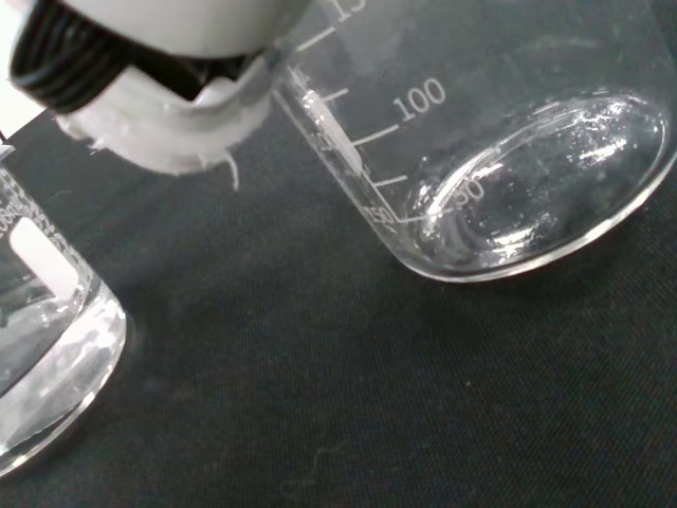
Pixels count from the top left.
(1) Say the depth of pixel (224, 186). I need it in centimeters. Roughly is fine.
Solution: 22 centimeters.
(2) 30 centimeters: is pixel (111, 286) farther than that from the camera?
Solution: No.
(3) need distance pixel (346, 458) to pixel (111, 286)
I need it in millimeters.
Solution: 114 millimeters.
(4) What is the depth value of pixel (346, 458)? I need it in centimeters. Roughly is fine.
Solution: 11 centimeters.
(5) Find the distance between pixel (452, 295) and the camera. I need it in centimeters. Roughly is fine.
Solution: 13 centimeters.
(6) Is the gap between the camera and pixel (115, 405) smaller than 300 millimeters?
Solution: Yes.
